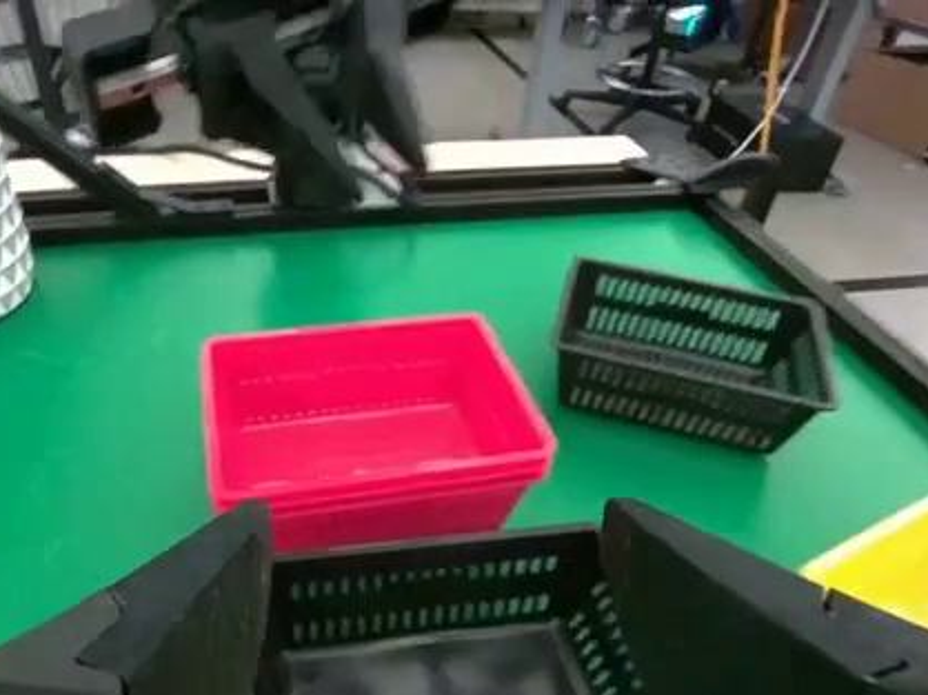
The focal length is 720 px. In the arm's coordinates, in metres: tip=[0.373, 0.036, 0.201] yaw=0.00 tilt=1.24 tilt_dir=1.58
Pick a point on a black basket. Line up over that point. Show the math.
Black basket: pixel (431, 665)
Going straight down, the gripper lands: below the picture
Offset right in the picture ≈ 0.013 m
Offset up in the picture ≈ 0.093 m
Picture right, in the arm's axes = (cos(yaw), sin(yaw)) = (cos(0.00), sin(0.00)) = (1.000, 0.000)
Picture up, in the arm's axes = (-sin(yaw), cos(yaw)) = (0.000, 1.000)
Move = offset right · picture right + offset up · picture up = 0.013 · (1.000, 0.000) + 0.093 · (0.000, 1.000) = (0.013, 0.093) m
Target = tip + move = (0.373, 0.036) + (0.013, 0.093) = (0.386, 0.129) m
Distance to move = √(0.013² + 0.093²) = 0.094 m
Lined up before the move (within 0.02 m)? 0.094 ≥ 0.02, so no
